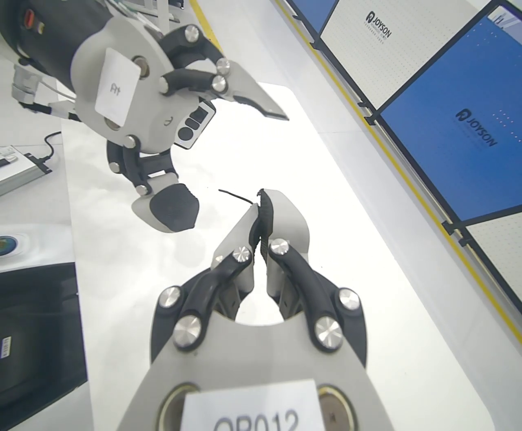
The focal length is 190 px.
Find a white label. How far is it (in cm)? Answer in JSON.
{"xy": [120, 74], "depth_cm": 10.8}
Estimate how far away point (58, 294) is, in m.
0.46
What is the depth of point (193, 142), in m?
0.23
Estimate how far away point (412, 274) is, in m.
1.39
